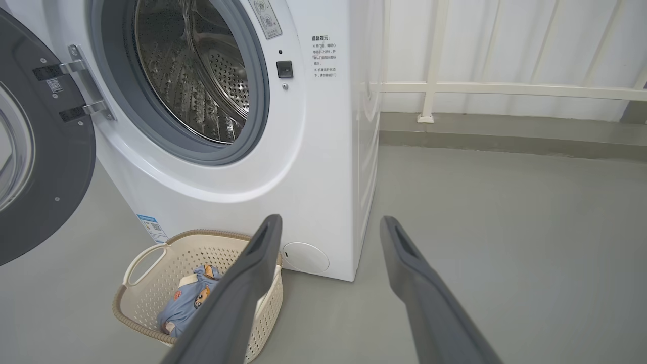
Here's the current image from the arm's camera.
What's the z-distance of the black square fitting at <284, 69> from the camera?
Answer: 33.1 centimeters
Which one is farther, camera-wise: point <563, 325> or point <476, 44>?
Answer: point <476, 44>
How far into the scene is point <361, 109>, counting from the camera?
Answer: 38.2 centimeters
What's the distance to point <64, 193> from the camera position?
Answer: 43.6 centimeters
